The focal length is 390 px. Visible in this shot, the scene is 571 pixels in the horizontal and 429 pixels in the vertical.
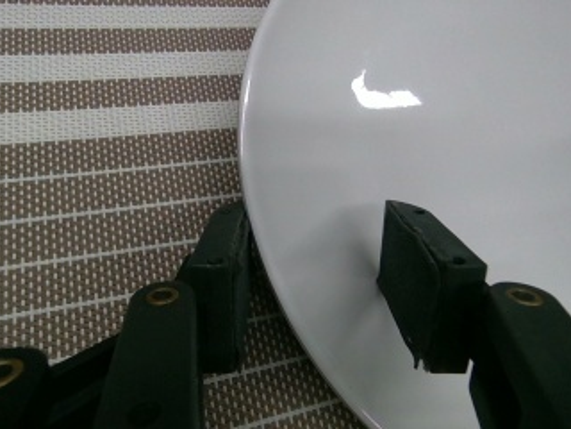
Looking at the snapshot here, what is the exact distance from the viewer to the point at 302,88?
112 millimetres

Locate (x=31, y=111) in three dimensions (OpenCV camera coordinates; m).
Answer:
(-0.078, -0.032, 0.118)

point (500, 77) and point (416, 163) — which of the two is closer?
point (416, 163)

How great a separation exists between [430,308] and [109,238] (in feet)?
0.281

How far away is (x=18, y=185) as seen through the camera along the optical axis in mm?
109

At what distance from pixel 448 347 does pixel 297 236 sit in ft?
0.136

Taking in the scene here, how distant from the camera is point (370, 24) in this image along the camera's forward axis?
13.6 centimetres

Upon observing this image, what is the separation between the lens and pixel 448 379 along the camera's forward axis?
0.091 metres

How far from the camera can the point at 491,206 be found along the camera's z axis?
0.432 ft

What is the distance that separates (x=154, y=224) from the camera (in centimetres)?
11.3

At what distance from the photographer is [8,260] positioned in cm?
10.1

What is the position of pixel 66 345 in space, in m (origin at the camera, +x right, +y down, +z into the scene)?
(-0.055, 0.033, 0.097)

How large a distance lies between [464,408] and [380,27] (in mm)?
122

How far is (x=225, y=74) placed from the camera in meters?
0.140

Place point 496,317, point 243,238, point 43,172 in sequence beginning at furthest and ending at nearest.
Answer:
point 43,172
point 243,238
point 496,317

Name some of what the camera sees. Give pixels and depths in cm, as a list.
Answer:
- mat (40,177): 11.1 cm
- plate (459,117): 14.1 cm

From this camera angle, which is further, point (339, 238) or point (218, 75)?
point (218, 75)
